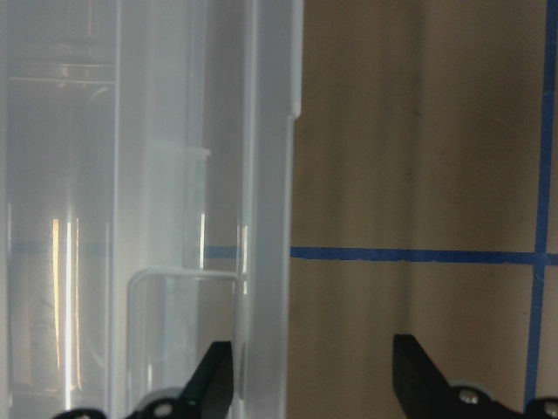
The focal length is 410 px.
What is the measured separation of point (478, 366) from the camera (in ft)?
1.107

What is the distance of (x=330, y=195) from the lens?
0.324 metres

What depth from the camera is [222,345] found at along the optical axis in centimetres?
14.6

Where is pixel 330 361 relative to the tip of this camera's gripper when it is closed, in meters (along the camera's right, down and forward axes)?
(0.029, 0.067, 0.171)

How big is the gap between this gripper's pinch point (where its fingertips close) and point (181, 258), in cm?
8.1

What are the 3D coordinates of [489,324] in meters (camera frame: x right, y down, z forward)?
(0.173, 0.095, 0.336)

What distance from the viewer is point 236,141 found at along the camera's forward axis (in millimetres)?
211

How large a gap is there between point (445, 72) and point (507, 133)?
0.071 meters

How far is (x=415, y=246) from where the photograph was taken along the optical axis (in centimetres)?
33.0

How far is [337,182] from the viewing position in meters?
0.324

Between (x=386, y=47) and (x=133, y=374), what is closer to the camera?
(x=133, y=374)

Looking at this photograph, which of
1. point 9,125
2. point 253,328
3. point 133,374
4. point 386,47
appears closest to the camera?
point 253,328

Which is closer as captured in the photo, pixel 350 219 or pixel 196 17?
pixel 196 17

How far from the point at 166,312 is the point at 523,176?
0.298 metres

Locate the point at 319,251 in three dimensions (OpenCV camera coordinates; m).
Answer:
(0.031, 0.034, 0.326)

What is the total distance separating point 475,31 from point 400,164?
0.121 m

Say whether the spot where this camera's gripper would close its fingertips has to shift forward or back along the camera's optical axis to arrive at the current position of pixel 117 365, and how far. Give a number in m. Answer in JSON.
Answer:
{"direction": "forward", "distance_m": 0.050}

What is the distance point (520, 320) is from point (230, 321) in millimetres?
267

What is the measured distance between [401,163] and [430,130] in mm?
35

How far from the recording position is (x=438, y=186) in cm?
32.8

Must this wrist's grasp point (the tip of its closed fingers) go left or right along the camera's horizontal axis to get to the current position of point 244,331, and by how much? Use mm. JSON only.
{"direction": "left", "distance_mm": 24}

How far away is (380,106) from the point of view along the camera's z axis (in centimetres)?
32.3

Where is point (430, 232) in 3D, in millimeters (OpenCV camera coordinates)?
(121, 19, 330)

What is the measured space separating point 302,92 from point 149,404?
25.9 cm

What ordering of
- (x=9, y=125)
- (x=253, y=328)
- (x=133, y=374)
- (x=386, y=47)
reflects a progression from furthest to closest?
(x=386, y=47), (x=9, y=125), (x=133, y=374), (x=253, y=328)

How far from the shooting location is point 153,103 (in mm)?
205

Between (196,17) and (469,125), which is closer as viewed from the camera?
(196,17)
